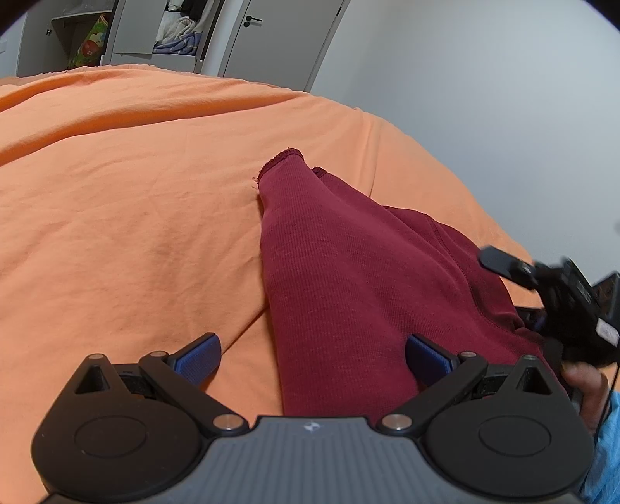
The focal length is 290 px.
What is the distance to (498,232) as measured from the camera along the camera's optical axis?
15.73 inches

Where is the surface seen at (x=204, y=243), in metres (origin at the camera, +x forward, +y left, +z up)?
(0.169, 0.068, 0.015)

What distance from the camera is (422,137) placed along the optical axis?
1.77m

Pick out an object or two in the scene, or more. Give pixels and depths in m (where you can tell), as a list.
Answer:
- grey door [278,39]: 2.000 m
- orange bed sheet [135,194]: 0.170 m
- dark red ribbed garment [341,278]
- open wardrobe [174,31]

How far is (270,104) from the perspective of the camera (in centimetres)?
44.8

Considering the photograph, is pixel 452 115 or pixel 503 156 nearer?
pixel 503 156

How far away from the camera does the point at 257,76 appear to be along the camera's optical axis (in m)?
2.23

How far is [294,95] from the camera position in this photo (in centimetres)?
51.2

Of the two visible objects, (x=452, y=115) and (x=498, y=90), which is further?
(x=452, y=115)

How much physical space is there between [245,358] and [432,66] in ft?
7.43

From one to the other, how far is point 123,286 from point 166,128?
0.21 m

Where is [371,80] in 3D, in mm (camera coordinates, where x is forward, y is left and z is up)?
(2199, -521, 1710)

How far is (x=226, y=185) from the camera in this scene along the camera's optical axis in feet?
0.71

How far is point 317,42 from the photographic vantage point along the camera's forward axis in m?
2.11

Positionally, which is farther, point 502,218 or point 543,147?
point 502,218

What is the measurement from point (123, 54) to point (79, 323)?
2804mm

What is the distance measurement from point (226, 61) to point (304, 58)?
740 millimetres

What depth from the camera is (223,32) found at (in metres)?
1.79
